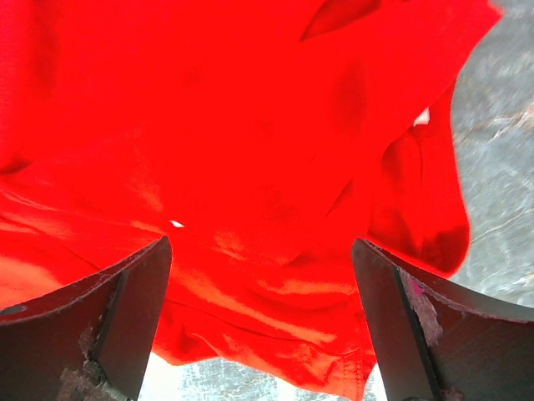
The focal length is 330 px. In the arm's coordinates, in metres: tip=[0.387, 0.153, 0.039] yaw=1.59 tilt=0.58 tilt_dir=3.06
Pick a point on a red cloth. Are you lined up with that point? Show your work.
Red cloth: pixel (249, 123)
Where the gripper would land: (260, 245)
Gap right in the image ≈ -0.005 m
Gap up in the image ≈ 0.055 m
Image right, in the arm's axes = (cos(yaw), sin(yaw)) = (cos(1.59), sin(1.59)) = (-0.019, 1.000)
Image up, in the arm's axes = (-sin(yaw), cos(yaw)) = (-1.000, -0.019)
Move = gap right × image right + gap up × image up = -0.005 × (-0.019, 1.000) + 0.055 × (-1.000, -0.019) = (-0.055, -0.006) m
Target = tip + move = (0.387, 0.153) + (-0.055, -0.006) = (0.332, 0.147) m
Distance to move = √((-0.055)² + (-0.006)²) = 0.055 m
Lined up (within 0.02 m)? 0.055 ≥ 0.02, so no
